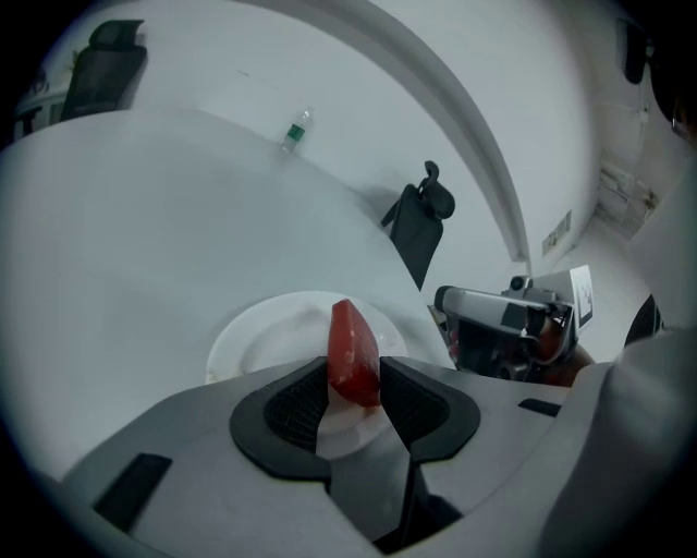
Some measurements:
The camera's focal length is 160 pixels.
Is the spot at x=273, y=342 less than 26 cm from the camera? -> yes
Is the spot at x=200, y=311 less than 5 cm from the camera? -> no
Is the spot at x=359, y=133 less than 150 cm from the camera? -> yes
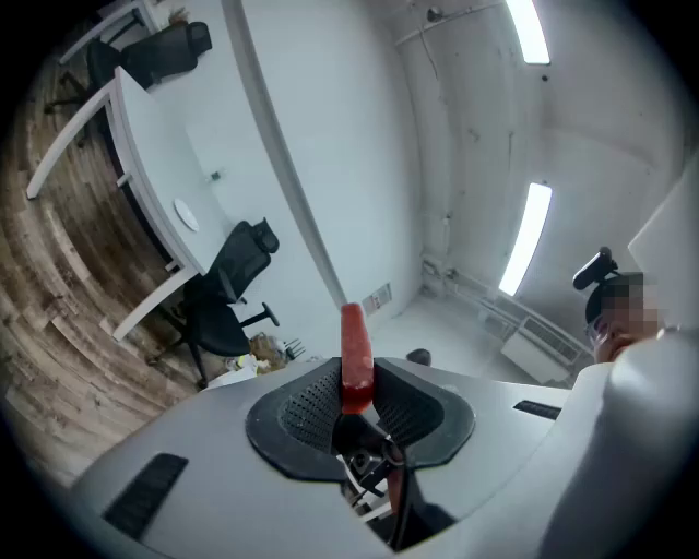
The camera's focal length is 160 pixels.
Is the spot at x=326, y=273 less than 100 cm from the camera? -> no
Is the spot at x=484, y=310 less than 140 cm from the camera? -> no
Is the spot at x=354, y=227 less than 400 cm from the camera? -> yes
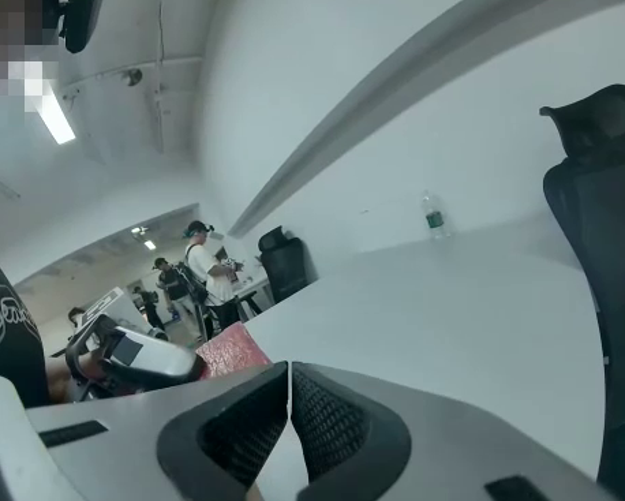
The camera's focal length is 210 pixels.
Is the meat near x=234, y=351 less than 9 cm from the camera? -> no
Is the spot at x=280, y=134 less than 300 cm from the camera? -> yes
Is the spot at x=253, y=249 less than 200 cm from the camera? -> no
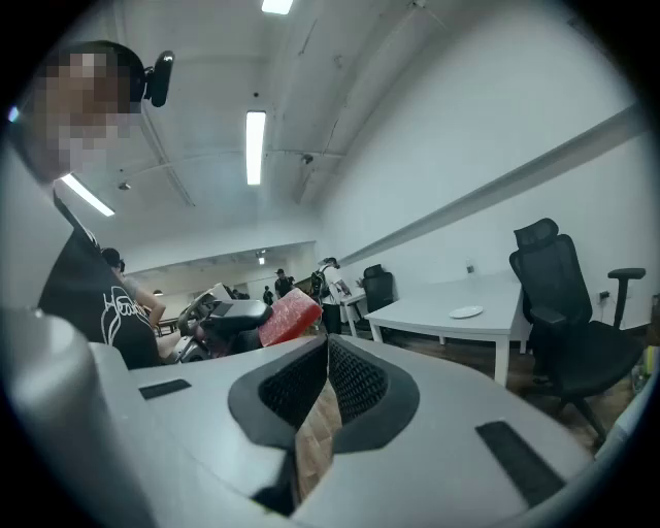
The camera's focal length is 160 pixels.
Is the spot at x=290, y=137 less than 90 cm from the camera? -> no
Is the spot at x=250, y=224 less than 600 cm from the camera? -> yes
Is the spot at x=286, y=162 less than 170 cm from the camera? -> no
